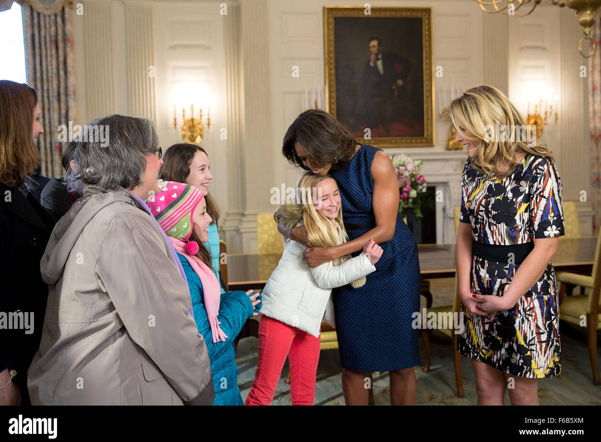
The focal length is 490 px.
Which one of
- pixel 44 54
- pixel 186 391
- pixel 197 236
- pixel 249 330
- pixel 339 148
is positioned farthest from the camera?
pixel 44 54

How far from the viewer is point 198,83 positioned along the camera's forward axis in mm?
6173

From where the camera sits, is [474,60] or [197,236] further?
[474,60]

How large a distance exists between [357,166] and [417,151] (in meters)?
4.70

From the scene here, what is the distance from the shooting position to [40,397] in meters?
1.21

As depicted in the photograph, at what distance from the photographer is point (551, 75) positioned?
22.5 feet

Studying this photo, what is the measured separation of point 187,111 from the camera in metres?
6.15

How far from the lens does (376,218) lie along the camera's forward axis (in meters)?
1.99

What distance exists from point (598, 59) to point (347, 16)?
365 centimetres

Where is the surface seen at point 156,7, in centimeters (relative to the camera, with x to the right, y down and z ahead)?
(-179, -264, 607)

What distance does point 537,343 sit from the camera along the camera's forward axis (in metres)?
1.71

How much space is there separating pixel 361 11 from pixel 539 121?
2.85 metres

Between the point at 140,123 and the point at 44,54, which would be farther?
the point at 44,54

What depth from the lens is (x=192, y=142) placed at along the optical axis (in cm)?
604

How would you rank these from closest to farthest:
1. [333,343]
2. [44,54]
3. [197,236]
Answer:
[197,236] < [333,343] < [44,54]

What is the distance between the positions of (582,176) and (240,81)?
4.93 meters

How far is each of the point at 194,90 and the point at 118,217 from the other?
209 inches

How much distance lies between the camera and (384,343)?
201cm

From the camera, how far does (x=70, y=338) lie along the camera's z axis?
1.18 metres

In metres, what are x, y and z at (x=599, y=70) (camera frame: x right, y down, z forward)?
(4.18, -2.10, 6.92)

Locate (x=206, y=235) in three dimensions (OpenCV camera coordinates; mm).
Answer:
(-318, 49, 1660)

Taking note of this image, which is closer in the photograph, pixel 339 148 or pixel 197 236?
pixel 197 236

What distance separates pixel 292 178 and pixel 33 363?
206 inches
